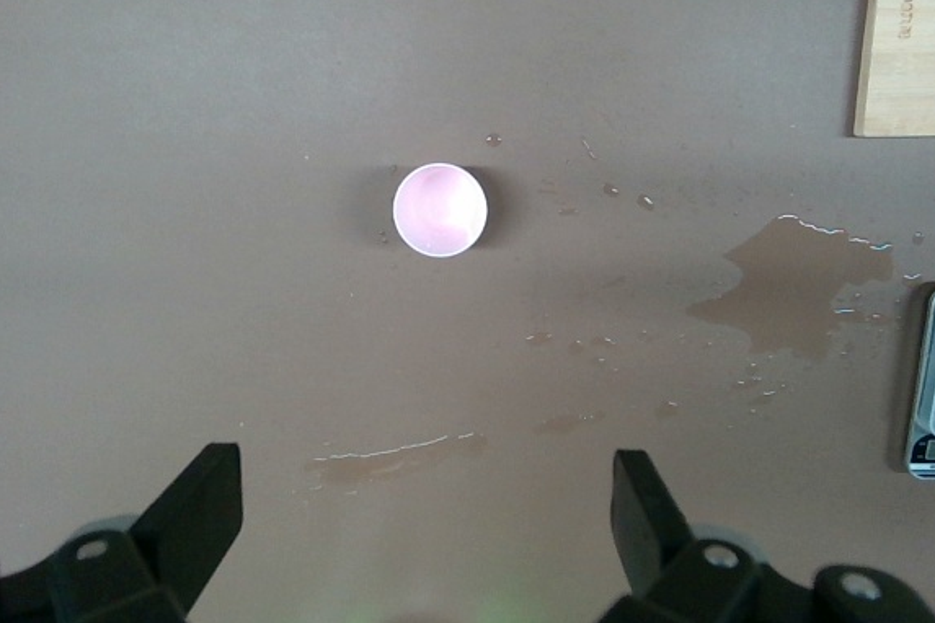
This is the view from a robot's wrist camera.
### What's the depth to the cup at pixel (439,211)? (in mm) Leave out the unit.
540

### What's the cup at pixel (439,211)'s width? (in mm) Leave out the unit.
78

